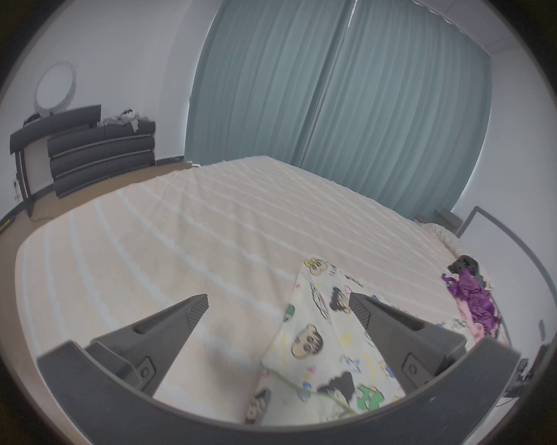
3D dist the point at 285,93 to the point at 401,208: 155.4 centimetres
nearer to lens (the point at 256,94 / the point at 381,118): the point at 381,118
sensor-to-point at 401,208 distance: 121.5 centimetres
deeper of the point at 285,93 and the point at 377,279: the point at 285,93
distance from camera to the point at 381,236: 52.3 centimetres
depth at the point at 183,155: 179.3 centimetres
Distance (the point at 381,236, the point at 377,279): 28.2 centimetres
